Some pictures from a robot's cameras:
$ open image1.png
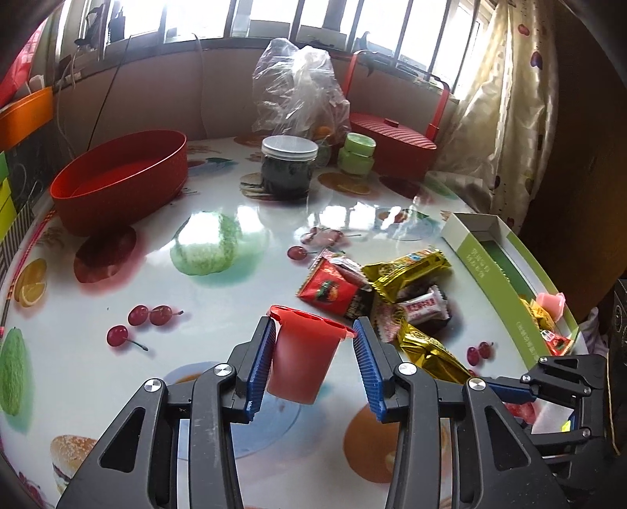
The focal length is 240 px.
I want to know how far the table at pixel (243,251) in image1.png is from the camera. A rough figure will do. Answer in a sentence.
Looking through the camera, the table at pixel (243,251) in image1.png is about 21 centimetres away.
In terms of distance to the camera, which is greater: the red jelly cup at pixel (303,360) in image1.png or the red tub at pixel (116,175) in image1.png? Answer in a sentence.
From the camera's viewpoint, the farther of the red jelly cup at pixel (303,360) in image1.png and the red tub at pixel (116,175) in image1.png is the red tub.
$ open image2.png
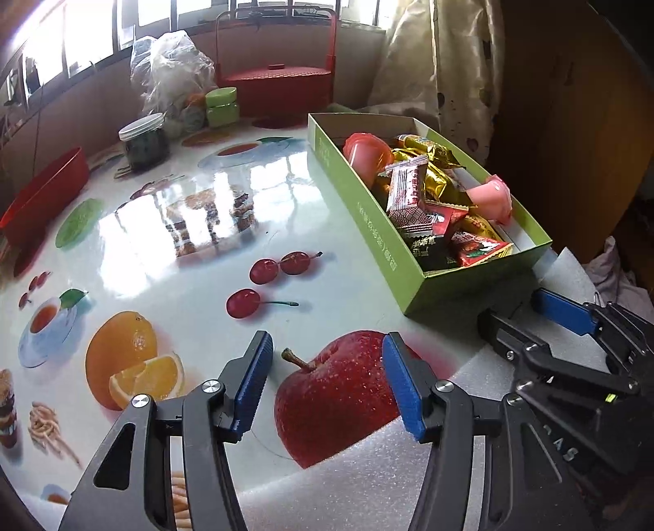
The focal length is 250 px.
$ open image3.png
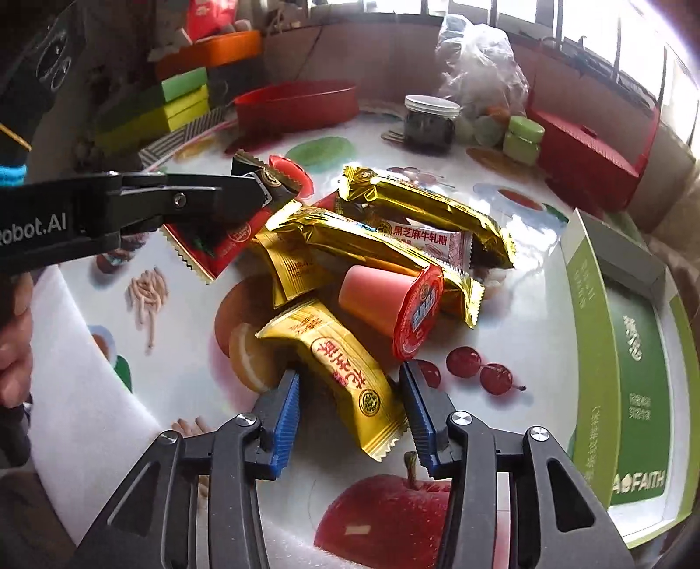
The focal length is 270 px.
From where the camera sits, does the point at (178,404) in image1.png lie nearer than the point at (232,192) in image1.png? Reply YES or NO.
YES.
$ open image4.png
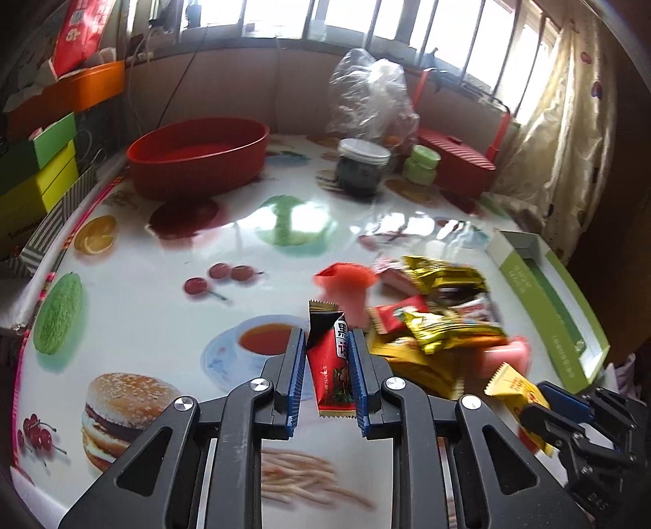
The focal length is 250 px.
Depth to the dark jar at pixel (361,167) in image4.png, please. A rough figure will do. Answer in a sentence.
The camera's distance to the dark jar at pixel (361,167) in image4.png comes out to 31 centimetres.
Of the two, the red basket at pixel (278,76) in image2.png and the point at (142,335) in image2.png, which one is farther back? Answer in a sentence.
Of the red basket at pixel (278,76) in image2.png and the point at (142,335) in image2.png, the more remote from the camera is the red basket at pixel (278,76) in image2.png.
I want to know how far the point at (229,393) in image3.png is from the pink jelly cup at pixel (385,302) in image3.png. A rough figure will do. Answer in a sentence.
The distance from the point at (229,393) in image3.png to the pink jelly cup at pixel (385,302) in image3.png is 9 centimetres.
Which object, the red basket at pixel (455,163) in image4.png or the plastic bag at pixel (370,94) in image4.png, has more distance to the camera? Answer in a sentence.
Of the red basket at pixel (455,163) in image4.png and the plastic bag at pixel (370,94) in image4.png, the one farther from the camera is the red basket.
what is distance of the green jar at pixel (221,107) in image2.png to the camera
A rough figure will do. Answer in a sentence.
The scene depth at the green jar at pixel (221,107) in image2.png is 29 centimetres.
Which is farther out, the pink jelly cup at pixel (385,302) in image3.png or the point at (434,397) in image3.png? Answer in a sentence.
When the pink jelly cup at pixel (385,302) in image3.png and the point at (434,397) in image3.png are compared by camera distance, the farther is the pink jelly cup at pixel (385,302) in image3.png.
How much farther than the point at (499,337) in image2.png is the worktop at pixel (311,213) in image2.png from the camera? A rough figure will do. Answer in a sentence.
Along the viewing axis, the worktop at pixel (311,213) in image2.png lies beyond the point at (499,337) in image2.png by 8 centimetres.
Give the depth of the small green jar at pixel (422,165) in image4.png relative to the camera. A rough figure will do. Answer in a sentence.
The distance from the camera to the small green jar at pixel (422,165) in image4.png is 37 centimetres.
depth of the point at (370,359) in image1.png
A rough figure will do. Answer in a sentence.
The point at (370,359) in image1.png is at a depth of 8 centimetres.
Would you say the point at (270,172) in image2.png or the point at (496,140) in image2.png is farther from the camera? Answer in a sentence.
For the point at (270,172) in image2.png versus the point at (496,140) in image2.png, the deeper object is the point at (496,140) in image2.png.
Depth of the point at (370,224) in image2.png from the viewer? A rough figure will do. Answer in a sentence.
The estimated depth of the point at (370,224) in image2.png from the camera is 16 centimetres.
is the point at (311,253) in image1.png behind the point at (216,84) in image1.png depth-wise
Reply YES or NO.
NO.
